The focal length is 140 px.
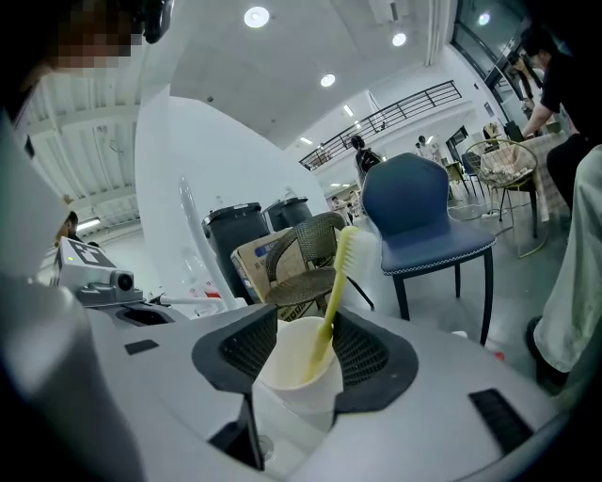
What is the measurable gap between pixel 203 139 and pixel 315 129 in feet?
17.065

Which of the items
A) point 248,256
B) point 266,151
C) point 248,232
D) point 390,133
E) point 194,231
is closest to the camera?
point 194,231

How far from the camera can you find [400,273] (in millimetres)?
377

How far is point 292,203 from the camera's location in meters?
1.794

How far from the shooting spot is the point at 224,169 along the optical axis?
5.466 feet

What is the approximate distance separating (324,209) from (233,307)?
388.5 cm

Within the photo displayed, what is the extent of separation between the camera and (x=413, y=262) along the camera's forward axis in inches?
14.20

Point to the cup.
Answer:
[296, 375]

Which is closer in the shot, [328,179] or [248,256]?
[248,256]

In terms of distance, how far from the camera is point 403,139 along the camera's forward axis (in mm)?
3657

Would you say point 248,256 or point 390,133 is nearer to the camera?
point 248,256

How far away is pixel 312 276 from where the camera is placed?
2.495ft

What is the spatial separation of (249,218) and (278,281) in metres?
0.675

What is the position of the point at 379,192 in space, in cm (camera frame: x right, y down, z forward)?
(39.4, -23.1, 66.3)

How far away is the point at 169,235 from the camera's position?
23.45 inches

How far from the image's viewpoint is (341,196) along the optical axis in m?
5.544

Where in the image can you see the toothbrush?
[335,272]

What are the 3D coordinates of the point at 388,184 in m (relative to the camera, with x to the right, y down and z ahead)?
(0.441, -0.269, 0.642)

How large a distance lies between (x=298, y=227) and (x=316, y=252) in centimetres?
22.5
